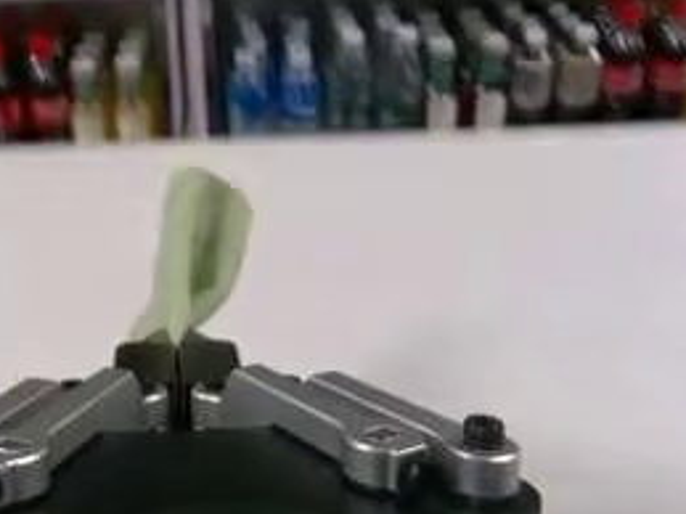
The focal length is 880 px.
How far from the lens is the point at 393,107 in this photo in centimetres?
139.3

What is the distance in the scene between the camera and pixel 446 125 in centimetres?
140.8

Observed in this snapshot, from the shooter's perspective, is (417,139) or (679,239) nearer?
(679,239)

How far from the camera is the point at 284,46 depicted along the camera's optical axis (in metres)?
1.401

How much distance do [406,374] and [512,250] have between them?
106 millimetres

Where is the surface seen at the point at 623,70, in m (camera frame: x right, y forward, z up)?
(0.423, 1.420, 0.288)

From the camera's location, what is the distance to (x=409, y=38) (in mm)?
1359

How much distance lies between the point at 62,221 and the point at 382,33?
1.017 meters

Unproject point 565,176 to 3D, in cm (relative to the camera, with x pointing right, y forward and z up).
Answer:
(11.5, 48.9, 4.3)

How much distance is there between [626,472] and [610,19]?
1.242 meters

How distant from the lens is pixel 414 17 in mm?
1482

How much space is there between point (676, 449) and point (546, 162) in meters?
0.217

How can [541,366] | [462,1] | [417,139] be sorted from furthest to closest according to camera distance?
[462,1] > [417,139] > [541,366]

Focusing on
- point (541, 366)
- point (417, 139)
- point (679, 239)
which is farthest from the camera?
point (417, 139)

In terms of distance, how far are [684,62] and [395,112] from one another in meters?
0.442

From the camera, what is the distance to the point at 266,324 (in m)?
0.370

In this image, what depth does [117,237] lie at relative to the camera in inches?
16.59

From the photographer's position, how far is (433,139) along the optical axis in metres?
0.525

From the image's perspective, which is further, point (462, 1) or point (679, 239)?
point (462, 1)

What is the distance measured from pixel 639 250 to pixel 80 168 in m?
0.293

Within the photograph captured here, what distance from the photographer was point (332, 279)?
1.318 ft

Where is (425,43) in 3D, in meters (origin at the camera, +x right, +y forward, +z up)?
(0.122, 1.376, 0.329)
